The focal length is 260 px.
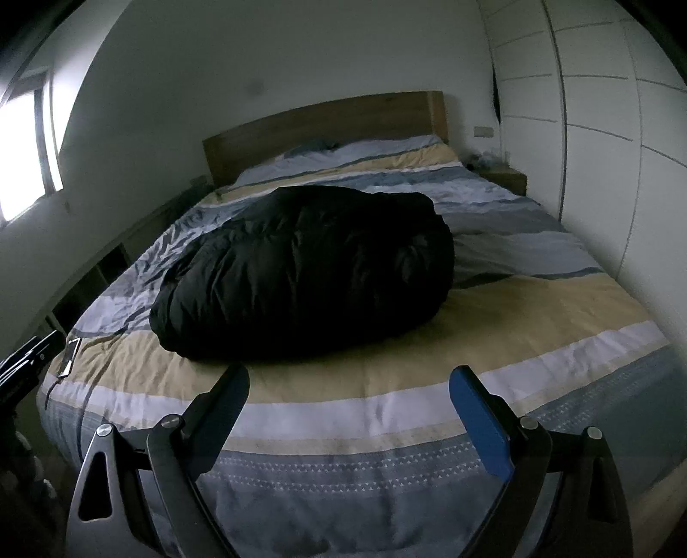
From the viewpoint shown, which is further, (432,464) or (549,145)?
(549,145)

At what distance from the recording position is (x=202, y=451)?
64 mm

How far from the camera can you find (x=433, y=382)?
0.29 meters

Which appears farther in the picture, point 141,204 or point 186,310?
point 141,204

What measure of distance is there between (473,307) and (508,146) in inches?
77.03

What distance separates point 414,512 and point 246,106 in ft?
7.24

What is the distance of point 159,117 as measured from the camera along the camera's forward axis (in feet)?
4.60

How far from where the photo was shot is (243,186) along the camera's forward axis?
5.089 feet

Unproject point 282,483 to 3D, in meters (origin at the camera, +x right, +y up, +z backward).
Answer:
(-0.070, -0.200, -0.216)

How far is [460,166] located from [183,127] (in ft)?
6.77

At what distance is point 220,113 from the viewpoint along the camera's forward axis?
1.49 m

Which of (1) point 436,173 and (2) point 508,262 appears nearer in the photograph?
(2) point 508,262

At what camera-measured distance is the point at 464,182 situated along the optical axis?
37.76 inches

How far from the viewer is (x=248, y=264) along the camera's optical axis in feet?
1.08

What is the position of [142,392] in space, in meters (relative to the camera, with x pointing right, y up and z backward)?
(-0.371, -0.179, -0.340)

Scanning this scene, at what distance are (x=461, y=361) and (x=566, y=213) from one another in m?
1.51

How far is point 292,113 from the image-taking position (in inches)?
60.13

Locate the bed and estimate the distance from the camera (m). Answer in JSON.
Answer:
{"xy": [494, 326], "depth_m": 0.337}
